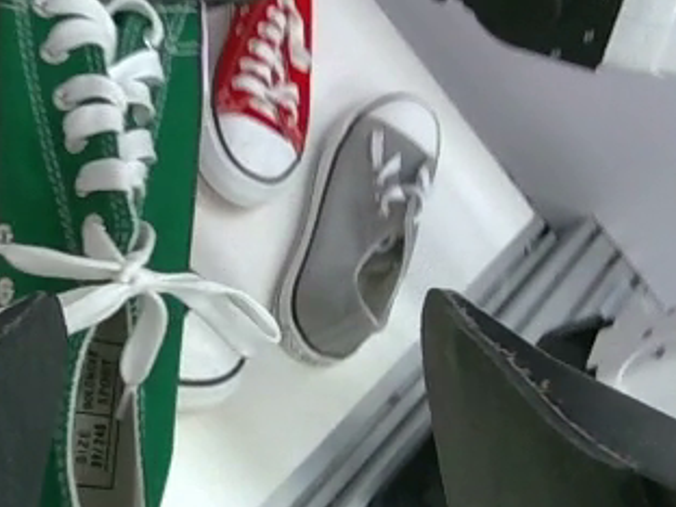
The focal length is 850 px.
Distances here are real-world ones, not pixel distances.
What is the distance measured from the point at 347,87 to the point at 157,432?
494 millimetres

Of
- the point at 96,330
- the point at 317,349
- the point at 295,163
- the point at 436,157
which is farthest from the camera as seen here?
the point at 436,157

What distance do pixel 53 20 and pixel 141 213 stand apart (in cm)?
7.4

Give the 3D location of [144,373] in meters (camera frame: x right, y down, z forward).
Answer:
(-0.059, 0.036, 0.252)

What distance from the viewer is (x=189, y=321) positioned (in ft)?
1.634

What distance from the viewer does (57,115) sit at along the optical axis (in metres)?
0.261

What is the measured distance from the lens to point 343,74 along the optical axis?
0.719 m

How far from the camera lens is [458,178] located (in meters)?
0.764

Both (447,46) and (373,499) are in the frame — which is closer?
(373,499)

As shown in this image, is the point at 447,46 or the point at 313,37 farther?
the point at 447,46

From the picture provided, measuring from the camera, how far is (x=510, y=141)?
0.847 meters

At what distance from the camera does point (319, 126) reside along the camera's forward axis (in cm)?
67.8

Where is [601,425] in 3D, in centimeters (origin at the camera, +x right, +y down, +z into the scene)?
(2.7, 1.7, 9.1)

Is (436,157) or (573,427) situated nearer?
(573,427)

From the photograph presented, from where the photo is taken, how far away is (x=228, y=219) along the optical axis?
1.943 ft

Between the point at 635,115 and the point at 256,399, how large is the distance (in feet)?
1.463

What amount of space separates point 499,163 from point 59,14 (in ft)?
2.104

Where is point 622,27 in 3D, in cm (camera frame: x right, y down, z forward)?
(11.6, -9.4, 35.9)

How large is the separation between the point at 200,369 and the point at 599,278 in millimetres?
465

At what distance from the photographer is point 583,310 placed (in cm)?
79.3

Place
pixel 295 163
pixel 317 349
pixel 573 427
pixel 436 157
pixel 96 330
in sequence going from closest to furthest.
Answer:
pixel 573 427
pixel 96 330
pixel 317 349
pixel 295 163
pixel 436 157

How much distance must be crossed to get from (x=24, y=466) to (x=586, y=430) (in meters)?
0.082

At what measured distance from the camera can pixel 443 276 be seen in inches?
27.82
